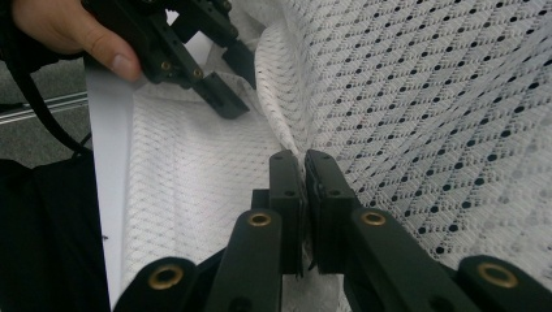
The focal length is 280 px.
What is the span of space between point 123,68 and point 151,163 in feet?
0.220

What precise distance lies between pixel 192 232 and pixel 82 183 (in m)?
0.181

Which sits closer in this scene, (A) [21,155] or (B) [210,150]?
(B) [210,150]

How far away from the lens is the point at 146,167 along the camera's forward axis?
203 mm

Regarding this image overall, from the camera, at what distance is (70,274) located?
240 millimetres

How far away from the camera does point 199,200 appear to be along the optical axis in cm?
19.3

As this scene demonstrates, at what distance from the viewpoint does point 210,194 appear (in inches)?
7.71

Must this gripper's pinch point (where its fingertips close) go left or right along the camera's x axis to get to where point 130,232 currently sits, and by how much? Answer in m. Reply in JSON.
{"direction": "left", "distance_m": 0.099}

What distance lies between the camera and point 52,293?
224mm

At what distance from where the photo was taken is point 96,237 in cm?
26.0

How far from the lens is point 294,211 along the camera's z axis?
0.078 m

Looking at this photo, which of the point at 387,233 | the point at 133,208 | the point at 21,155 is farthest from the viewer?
the point at 21,155

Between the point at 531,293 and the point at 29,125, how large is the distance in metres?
1.386

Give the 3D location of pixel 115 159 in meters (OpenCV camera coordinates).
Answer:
(-0.119, 0.003, 0.210)

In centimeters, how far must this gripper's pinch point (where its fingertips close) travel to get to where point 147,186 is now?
12.8

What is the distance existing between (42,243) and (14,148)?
103.2 cm

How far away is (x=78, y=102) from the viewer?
1.113 m

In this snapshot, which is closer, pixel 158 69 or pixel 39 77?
pixel 158 69

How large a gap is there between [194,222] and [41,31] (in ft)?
0.573

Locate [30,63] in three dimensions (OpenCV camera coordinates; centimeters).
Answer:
(-21.2, -8.1, 24.4)

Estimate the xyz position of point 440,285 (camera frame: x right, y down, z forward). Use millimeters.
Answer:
(28, 22, 47)

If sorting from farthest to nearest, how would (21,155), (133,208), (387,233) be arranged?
(21,155)
(133,208)
(387,233)

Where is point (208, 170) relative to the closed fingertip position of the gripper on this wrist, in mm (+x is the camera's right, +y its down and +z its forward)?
(-58, 5, 95)

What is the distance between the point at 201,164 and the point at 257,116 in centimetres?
6.4

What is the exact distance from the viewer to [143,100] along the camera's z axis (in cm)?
23.9

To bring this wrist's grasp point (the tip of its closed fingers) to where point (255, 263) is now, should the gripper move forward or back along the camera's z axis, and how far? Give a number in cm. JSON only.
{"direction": "back", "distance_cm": 5.7}

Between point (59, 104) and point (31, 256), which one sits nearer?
point (31, 256)
